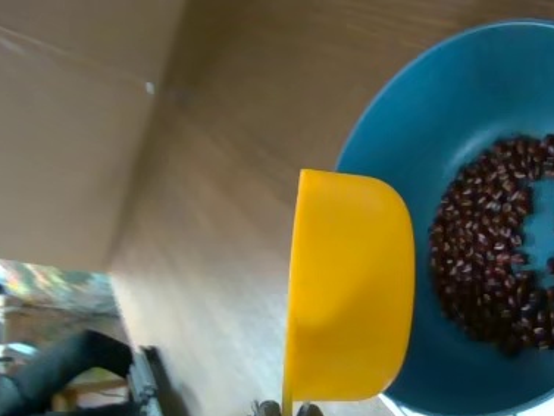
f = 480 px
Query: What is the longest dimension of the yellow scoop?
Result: 49 millimetres
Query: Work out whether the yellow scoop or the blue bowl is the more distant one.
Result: The blue bowl
